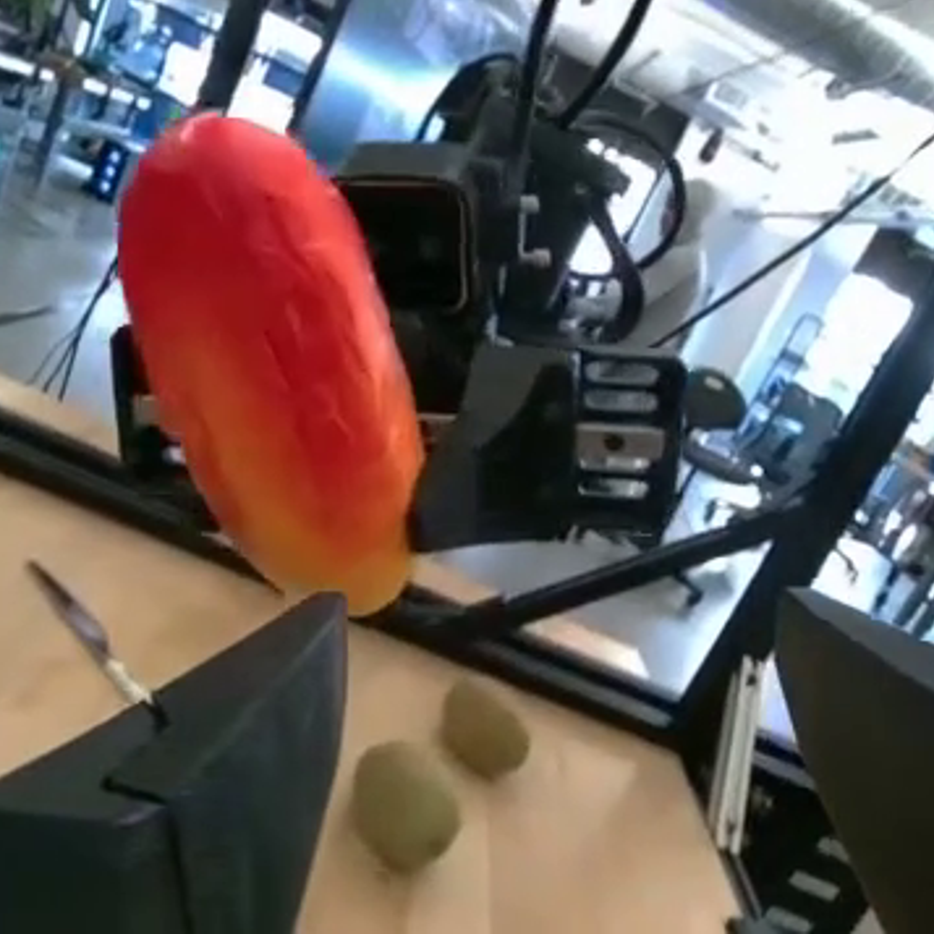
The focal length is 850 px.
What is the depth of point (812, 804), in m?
0.746
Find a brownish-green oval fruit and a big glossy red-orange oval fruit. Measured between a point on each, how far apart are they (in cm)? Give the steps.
Brownish-green oval fruit: pixel (406, 812), depth ≈ 45.3 cm
Big glossy red-orange oval fruit: pixel (278, 383), depth ≈ 17.5 cm
Offset in the image plane ≈ 20.1 cm
Depth offset = 45.3 - 17.5 = 27.8 cm
Straight-line distance = √(offset in the image plane² + depth offset²) = √(20.1² + 27.8²) = 34.3 cm
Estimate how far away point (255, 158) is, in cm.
17.4
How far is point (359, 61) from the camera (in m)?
1.001
